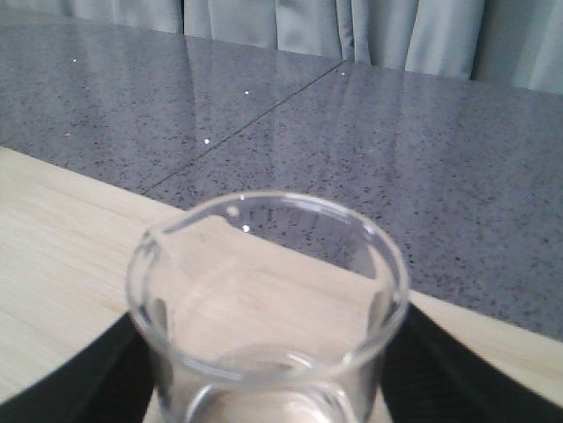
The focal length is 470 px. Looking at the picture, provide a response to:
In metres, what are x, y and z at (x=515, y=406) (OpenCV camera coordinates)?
(0.034, 0.028, 0.071)

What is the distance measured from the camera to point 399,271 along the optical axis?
0.191 metres

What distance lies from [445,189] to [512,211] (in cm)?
3.5

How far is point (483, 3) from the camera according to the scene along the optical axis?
1.312 feet

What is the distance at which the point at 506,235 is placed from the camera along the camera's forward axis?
0.226 metres

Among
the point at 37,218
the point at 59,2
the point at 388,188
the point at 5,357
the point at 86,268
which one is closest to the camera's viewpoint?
the point at 5,357

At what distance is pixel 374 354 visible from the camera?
4.96 inches

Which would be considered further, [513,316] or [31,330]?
[513,316]

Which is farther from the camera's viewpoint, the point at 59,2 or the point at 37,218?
the point at 59,2

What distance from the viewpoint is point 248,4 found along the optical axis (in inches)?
19.63

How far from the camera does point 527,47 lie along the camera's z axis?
1.345 feet

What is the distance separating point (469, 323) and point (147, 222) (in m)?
0.127

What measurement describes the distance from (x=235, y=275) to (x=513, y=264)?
0.397 feet

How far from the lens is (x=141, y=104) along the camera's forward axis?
0.360 meters

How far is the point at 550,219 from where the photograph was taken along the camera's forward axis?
239 millimetres

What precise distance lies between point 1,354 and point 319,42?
1.376ft

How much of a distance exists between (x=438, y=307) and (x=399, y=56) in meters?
0.357

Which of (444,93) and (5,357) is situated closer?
(5,357)

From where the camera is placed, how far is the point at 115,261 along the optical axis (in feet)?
0.574

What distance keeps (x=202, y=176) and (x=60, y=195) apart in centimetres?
7.8

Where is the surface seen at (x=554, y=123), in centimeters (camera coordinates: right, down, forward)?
(19.6, -6.3, 34.6)

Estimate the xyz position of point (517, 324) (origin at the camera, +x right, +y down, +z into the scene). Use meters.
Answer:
(0.086, 0.041, 0.177)

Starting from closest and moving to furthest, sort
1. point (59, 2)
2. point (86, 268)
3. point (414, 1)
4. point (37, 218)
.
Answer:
1. point (86, 268)
2. point (37, 218)
3. point (414, 1)
4. point (59, 2)
